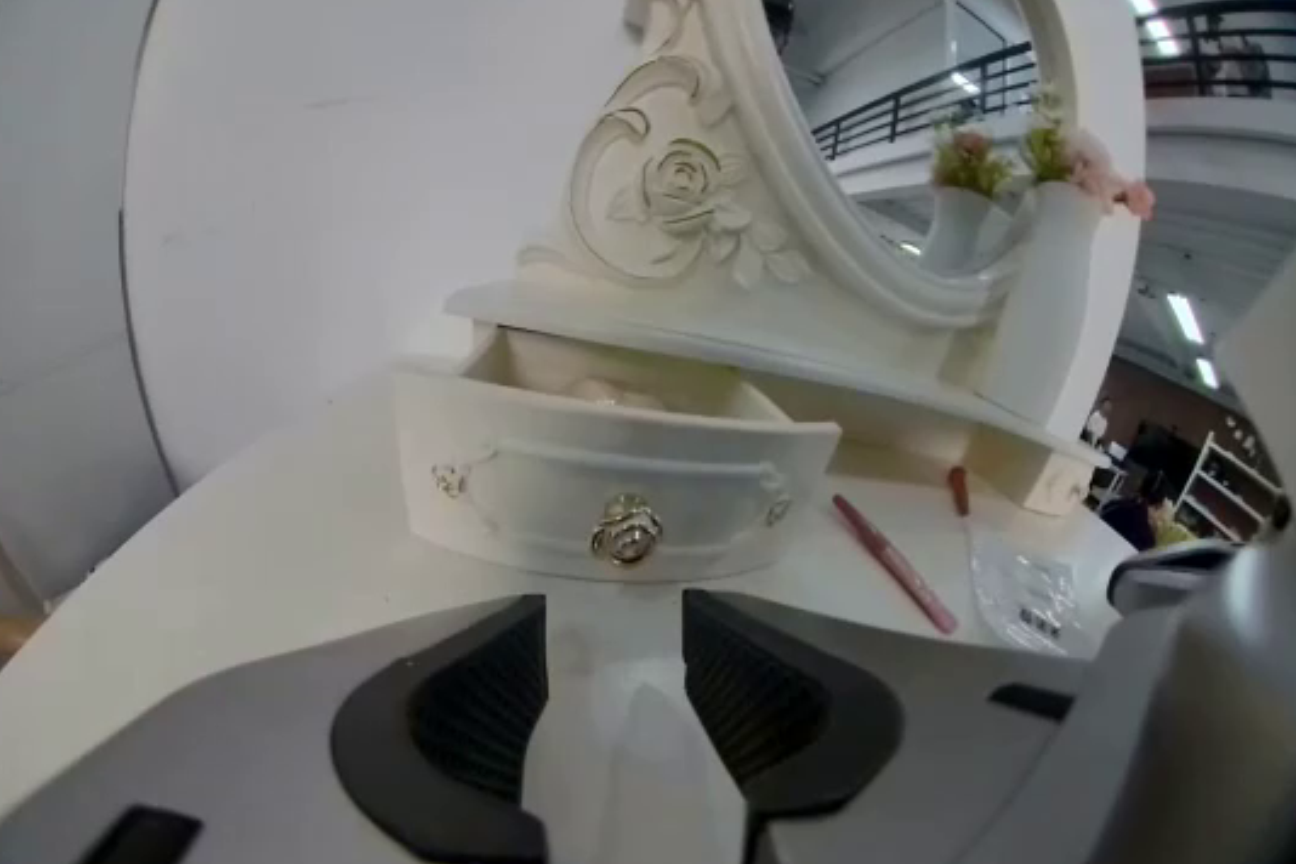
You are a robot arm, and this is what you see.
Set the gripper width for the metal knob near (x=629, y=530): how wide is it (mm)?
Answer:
24 millimetres
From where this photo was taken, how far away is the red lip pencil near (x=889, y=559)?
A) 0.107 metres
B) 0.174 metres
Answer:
B)
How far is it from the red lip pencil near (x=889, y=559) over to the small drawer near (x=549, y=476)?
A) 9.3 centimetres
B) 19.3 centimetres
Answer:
B)
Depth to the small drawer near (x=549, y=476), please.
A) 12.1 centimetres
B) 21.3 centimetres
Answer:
A)
